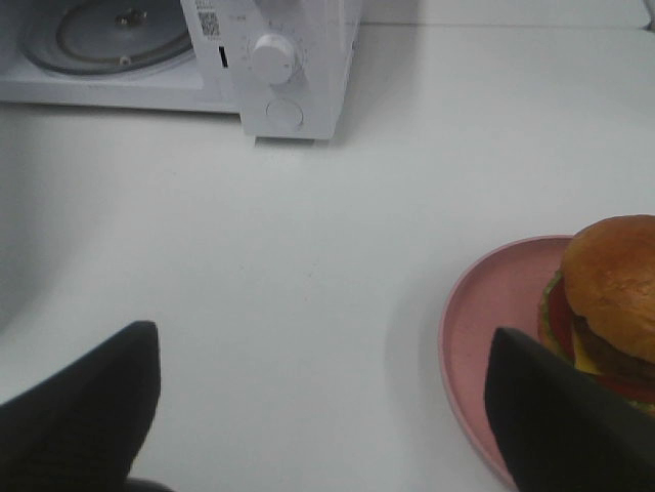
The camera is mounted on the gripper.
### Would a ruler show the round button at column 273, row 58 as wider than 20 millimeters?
yep

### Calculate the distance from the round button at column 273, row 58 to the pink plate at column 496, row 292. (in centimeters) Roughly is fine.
approximately 26 centimeters

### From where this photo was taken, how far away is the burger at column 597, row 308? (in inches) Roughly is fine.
approximately 11 inches

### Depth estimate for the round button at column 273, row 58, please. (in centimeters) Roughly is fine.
approximately 43 centimeters

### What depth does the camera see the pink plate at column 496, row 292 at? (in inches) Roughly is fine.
approximately 15 inches

